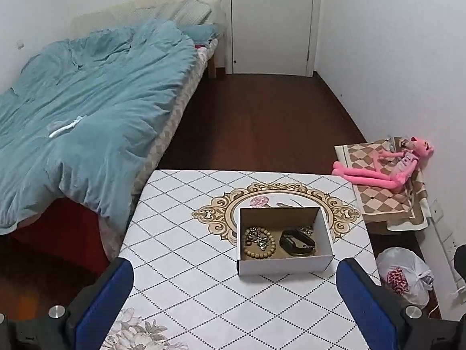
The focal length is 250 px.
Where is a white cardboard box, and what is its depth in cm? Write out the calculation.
Location: (276, 219)
Opposite edges: (283, 207), (285, 274)
Size in the image = √((285 − 283)² + (274 − 207)²) = 67 px
Physical size ≈ 13.8 cm
Distance from the camera = focal length × physical size ÷ size in the image = 250 × 13.8 ÷ 67 = 51.5 cm
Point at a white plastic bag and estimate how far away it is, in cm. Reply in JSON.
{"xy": [404, 272], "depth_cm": 71.3}
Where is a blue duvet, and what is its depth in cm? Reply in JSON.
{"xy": [75, 128], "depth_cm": 54.7}
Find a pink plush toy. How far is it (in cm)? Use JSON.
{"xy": [417, 148], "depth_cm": 82.1}
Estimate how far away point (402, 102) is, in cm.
98.6
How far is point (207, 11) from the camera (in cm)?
182.5
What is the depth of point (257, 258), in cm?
49.8
